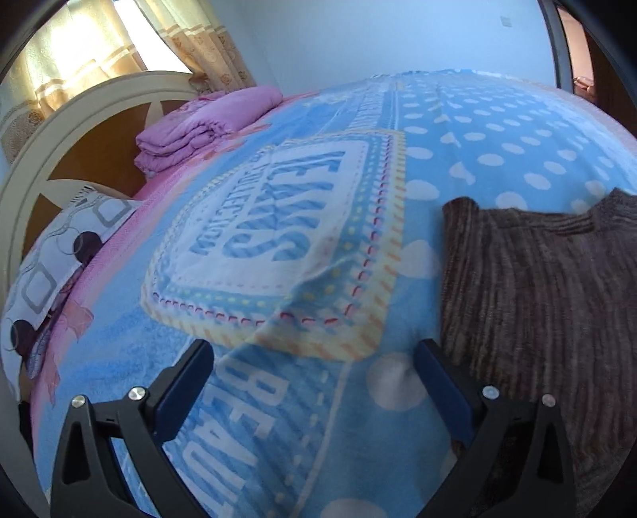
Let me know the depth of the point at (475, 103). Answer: 301 mm.
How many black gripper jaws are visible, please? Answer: Two
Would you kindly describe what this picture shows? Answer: A robot gripper's view of a bed with a blue and pink printed cover, a brown knitted item lying on it, a folded pinkish-purple blanket and a patterned pillow near the headboard, and a curtained window behind.
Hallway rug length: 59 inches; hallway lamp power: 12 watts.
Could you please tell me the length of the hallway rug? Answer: The hallway rug is 59 inches long.
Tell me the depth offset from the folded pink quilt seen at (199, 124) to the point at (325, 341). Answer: -495 mm.
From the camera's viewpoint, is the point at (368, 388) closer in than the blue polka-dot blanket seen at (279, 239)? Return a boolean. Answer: True
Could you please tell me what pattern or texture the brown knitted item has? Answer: Ribbed vertical stripes
